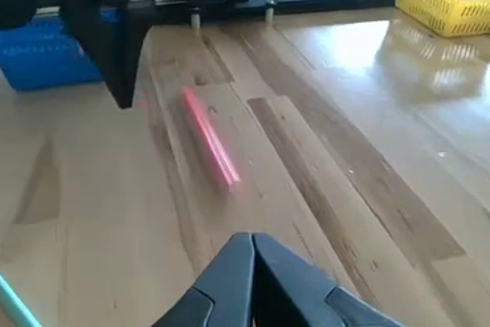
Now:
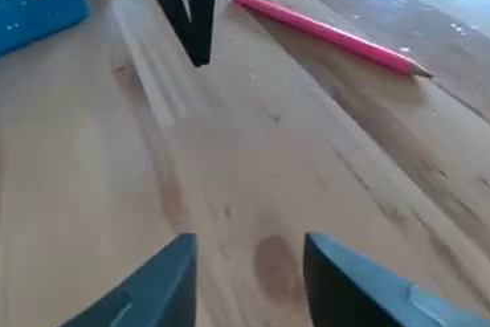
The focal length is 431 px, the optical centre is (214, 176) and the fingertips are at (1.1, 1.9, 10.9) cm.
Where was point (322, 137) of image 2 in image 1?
[288, 215]
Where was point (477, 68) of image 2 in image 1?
[389, 196]
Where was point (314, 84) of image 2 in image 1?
[289, 178]
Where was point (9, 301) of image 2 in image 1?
[69, 275]
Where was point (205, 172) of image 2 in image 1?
[211, 220]
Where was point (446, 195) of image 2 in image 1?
[354, 268]
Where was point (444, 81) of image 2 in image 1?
[368, 199]
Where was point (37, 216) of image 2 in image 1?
[88, 220]
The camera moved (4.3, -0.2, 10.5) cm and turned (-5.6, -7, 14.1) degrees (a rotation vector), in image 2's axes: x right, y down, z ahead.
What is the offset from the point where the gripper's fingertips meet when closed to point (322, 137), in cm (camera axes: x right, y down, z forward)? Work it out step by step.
In image 1: (288, 215)
Lens distortion: small
Without the rotation = (288, 215) rotated by (5.6, 7, -14.1) degrees = (345, 147)
Disparity in x = 345 − 322 = 23 px
Pixels from centre = 345 − 214 = 131 px
Depth = (focal length × move right − pixels from centre × move ahead) / disparity = (431 × 4.3 − 131 × 10.5) / 23 = (1853.3 − 1375.5) / 23 = 477.8 / 23 = 20.8 cm
Right of the camera = (x − centre x) × depth / focal length = (322 − 214) × 20.8 / 431 = 5.2 cm
Down from the camera = (y − centre y) × depth / focal length = (137 − 176) × 20.8 / 431 = -1.9 cm
Offset = (right, down, depth) − fingertips = (5.2, -1.9, 20.8) − (1.1, 1.9, 10.9) = (4.1, -3.8, 9.9) cm
Would closing now pinch that exact spot? no
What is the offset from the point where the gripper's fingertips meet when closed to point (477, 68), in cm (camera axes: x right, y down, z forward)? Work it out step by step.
In image 1: (389, 196)
Lens distortion: small
Without the rotation = (389, 196) rotated by (5.6, 7, -14.1) degrees = (449, 101)
Disparity in y = 101 − 68 = 33 px
Pixels from centre = 101 − 176 = -75 px
Depth = (focal length × move down − pixels from centre × move ahead) / disparity = (431 × (-0.2) − (-75) × 10.5) / 33 = (-86.2 − (-787.5)) / 33 = 701.3 / 33 = 21.3 cm
Right of the camera = (x − centre x) × depth / focal length = (477 − 214) × 21.3 / 431 = 13.0 cm
Down from the camera = (y − centre y) × depth / focal length = (68 − 176) × 21.3 / 431 = -5.3 cm
Offset = (right, down, depth) − fingertips = (13.0, -5.3, 21.3) − (1.1, 1.9, 10.9) = (11.9, -7.2, 10.4) cm
Would closing now pinch that exact spot? no
